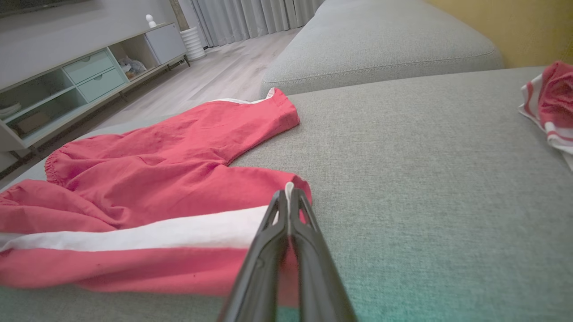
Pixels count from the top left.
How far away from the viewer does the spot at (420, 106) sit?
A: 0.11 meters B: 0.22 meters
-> B
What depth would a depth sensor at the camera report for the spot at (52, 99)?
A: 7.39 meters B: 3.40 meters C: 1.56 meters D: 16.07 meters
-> C
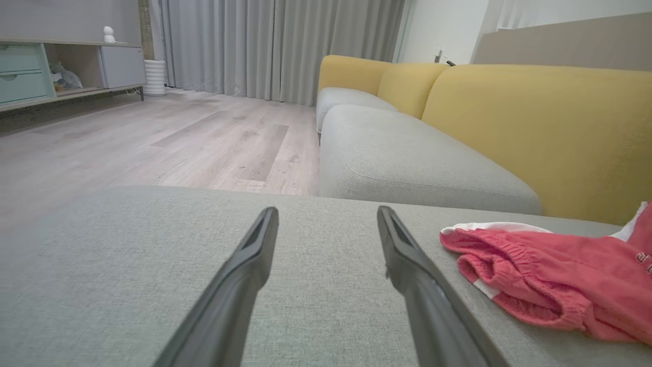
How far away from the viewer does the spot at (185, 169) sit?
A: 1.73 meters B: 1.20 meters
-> B
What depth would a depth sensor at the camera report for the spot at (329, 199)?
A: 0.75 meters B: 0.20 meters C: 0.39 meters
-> C
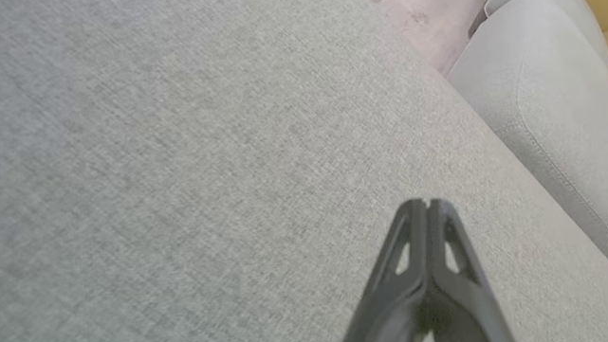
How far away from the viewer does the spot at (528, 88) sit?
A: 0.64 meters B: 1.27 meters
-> A
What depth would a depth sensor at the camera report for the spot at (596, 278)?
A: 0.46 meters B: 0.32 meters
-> B
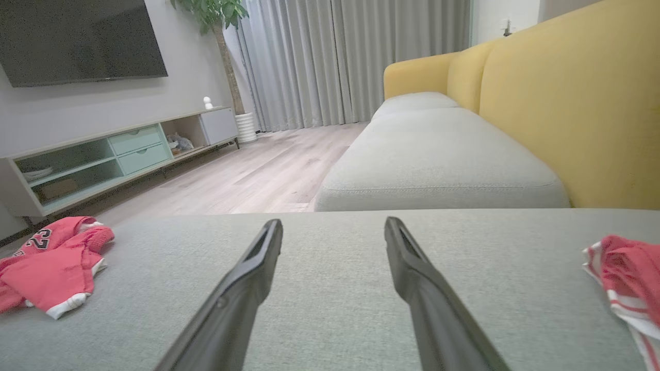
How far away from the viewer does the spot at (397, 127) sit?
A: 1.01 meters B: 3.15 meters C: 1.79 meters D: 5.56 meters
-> A
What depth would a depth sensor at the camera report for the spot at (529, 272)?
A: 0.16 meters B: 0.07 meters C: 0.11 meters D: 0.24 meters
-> D
